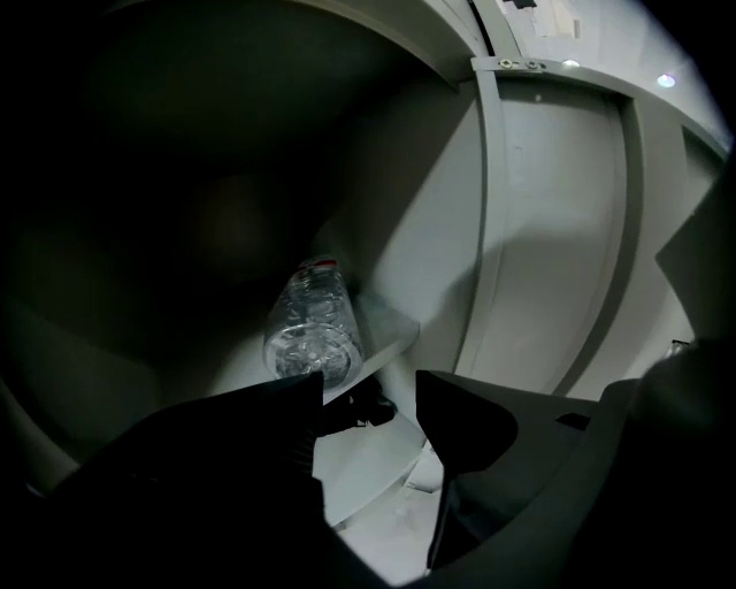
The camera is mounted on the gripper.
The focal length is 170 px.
depth of the spot at (445, 219)
I need it in cm.
12.0 centimeters

The spot at (324, 443) and the spot at (434, 223): distance in cm?
34.9 centimeters

Estimate the camera's range to the spot at (324, 443). I need it in cm.
23.1 centimeters

